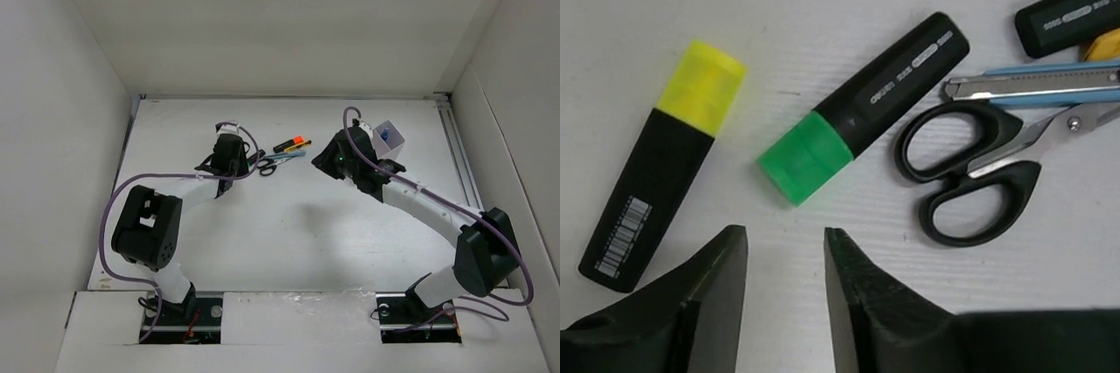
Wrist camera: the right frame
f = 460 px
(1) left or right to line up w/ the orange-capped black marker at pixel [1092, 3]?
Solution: right
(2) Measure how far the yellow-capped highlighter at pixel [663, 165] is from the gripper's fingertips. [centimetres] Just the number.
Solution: 6.2
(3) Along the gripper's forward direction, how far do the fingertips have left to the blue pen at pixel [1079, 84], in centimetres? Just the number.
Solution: 8.3
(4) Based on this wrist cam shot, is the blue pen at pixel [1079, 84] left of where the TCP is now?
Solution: no
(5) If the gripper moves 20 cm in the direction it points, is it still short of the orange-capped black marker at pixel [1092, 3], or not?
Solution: no
